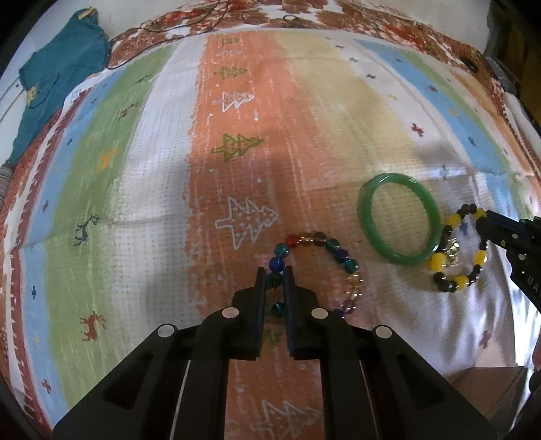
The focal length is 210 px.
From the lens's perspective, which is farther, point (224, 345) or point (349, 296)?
point (349, 296)

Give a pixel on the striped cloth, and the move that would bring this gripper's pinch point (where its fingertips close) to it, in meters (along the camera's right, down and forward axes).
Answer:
(236, 142), offset (-0.031, -0.101, 0.030)

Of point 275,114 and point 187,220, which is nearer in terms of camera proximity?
point 187,220

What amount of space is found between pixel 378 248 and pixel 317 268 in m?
0.045

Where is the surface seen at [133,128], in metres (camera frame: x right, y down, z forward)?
(-0.154, -0.104, 0.171)

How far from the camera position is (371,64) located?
235 mm

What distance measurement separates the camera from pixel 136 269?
11.7 cm

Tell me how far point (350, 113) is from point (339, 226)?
0.406 ft

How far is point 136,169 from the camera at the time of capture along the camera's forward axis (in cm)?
14.9

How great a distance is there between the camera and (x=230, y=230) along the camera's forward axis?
13.3cm

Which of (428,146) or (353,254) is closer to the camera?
(353,254)

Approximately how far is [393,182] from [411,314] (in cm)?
10.3

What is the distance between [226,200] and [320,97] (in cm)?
14.9

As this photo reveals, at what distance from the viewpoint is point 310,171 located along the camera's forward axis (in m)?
0.150

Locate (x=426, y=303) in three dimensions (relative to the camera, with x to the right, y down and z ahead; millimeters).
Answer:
(111, 58, 113)

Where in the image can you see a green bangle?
[399, 220]

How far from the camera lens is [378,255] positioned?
0.418 feet

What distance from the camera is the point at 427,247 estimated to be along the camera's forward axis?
12.8 centimetres

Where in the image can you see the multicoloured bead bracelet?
(342, 257)

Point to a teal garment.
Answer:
[57, 78]

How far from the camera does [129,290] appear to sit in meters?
0.112
